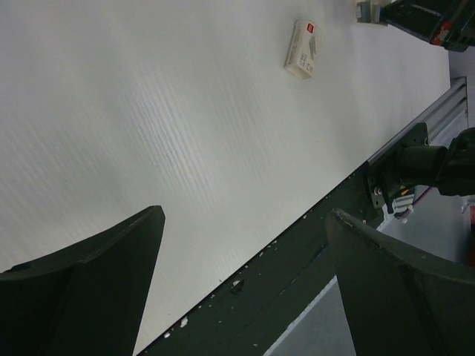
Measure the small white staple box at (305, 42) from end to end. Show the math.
Physical size ≈ 5.8 cm
Edges: (297, 77), (310, 22)
Apparent size = √((310 − 297)² + (77 − 22)²) = 57 px
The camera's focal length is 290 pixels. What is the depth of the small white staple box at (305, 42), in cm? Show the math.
Distance = focal length × physical size ÷ apparent size = 290 × 5.8 ÷ 57 = 29.5 cm
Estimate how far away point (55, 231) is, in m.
0.21
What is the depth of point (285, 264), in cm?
35.2
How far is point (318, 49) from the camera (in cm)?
32.0
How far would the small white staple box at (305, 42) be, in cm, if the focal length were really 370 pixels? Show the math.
Distance = focal length × physical size ÷ apparent size = 370 × 5.8 ÷ 57 = 37.6 cm
